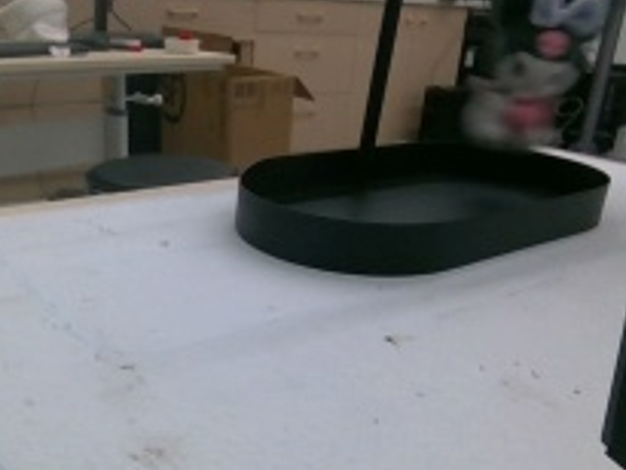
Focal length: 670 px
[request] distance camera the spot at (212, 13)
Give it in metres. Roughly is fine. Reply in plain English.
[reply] In camera coordinates, the spot at (212, 13) has a depth of 2.7 meters.
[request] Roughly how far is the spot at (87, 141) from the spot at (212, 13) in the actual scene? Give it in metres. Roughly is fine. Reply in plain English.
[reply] The segment joining the spot at (87, 141) and the spot at (212, 13) has a length of 0.9 meters.
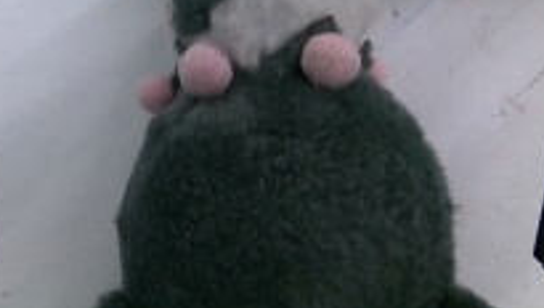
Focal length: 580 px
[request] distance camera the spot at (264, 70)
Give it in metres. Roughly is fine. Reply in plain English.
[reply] In camera coordinates, the spot at (264, 70) has a depth of 0.1 meters.
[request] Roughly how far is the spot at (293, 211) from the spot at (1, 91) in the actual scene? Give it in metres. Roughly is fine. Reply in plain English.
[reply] The segment joining the spot at (293, 211) and the spot at (1, 91) has a length of 0.1 meters.
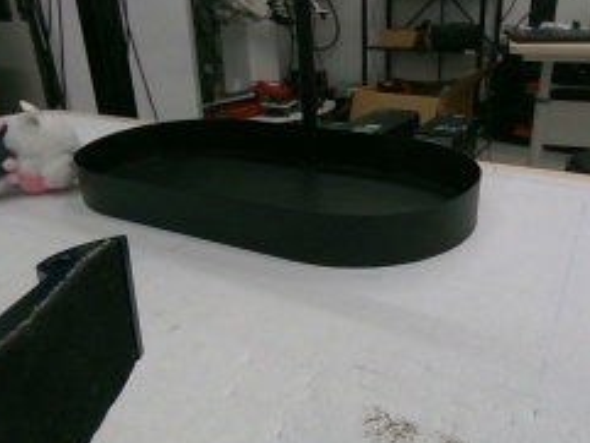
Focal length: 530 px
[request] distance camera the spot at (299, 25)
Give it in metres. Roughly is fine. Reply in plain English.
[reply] In camera coordinates, the spot at (299, 25) has a depth of 0.4 meters.
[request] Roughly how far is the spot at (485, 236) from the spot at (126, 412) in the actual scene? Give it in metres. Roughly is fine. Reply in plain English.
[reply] The segment joining the spot at (485, 236) and the spot at (126, 412) has a length of 0.2 meters.
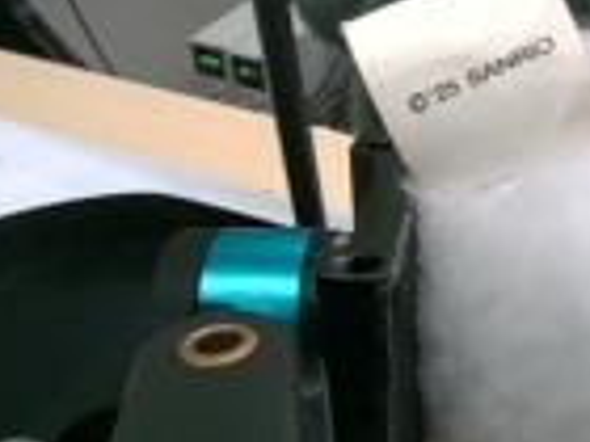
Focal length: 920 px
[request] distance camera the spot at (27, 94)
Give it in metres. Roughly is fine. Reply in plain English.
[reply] In camera coordinates, the spot at (27, 94) has a depth of 0.6 meters.
